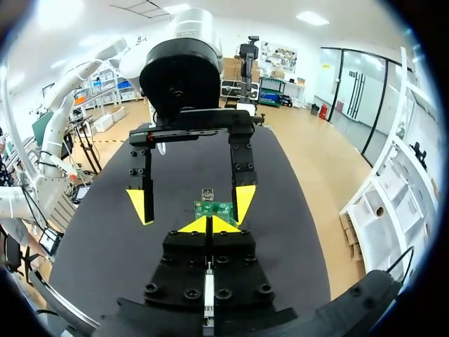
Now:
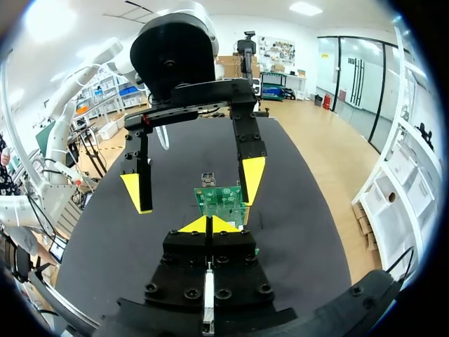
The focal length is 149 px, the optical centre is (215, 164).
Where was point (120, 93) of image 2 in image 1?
[118, 85]
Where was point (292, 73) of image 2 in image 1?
[292, 80]
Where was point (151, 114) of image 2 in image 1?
[155, 133]
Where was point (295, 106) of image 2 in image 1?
[291, 113]
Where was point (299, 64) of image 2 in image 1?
[300, 73]
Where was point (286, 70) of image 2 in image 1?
[286, 77]
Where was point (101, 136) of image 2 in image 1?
[96, 128]
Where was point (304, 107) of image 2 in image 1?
[300, 115]
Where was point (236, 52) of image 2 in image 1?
[237, 55]
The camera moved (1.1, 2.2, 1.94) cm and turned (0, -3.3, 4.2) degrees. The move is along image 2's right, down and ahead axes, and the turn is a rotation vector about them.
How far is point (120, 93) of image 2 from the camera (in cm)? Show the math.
In image 1: (118, 85)
Lens distortion: too large to triangulate
Depth by eye ≈ 381.6 cm
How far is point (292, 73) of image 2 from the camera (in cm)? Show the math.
In image 1: (292, 80)
Lens distortion: too large to triangulate
Depth by eye ≈ 325.7 cm
